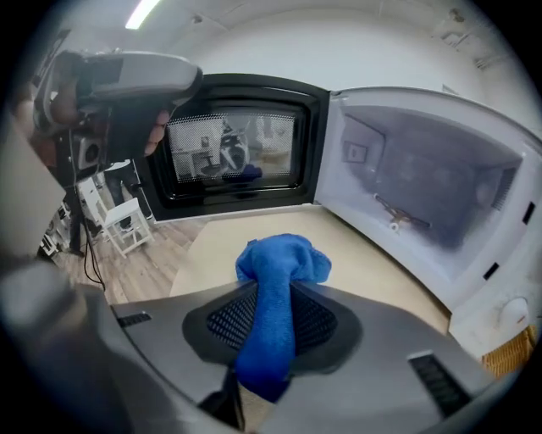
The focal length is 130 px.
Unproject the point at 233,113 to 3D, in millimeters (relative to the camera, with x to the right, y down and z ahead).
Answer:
(-64, -166, 164)

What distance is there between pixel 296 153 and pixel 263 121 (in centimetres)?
8.4

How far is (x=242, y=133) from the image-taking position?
0.620ft

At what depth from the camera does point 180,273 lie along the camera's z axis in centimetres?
14.4

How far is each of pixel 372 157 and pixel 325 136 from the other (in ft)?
0.75

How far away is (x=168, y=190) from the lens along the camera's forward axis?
19.0 cm

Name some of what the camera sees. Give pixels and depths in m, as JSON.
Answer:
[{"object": "blue cloth", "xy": [284, 259], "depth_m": 0.108}]

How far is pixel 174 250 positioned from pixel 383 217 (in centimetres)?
154.9

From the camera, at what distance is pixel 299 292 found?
0.09 metres

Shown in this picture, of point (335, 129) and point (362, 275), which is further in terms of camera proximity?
point (335, 129)

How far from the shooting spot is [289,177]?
0.25 meters

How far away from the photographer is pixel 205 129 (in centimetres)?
16.7

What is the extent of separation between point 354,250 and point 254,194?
20.7cm

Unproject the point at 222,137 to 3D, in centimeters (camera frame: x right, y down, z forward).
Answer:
(-8.5, -13.3, 18.3)

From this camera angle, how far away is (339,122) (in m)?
0.19

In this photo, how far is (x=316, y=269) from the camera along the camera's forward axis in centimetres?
11.9

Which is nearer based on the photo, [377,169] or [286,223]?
[286,223]

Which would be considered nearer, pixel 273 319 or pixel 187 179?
pixel 273 319
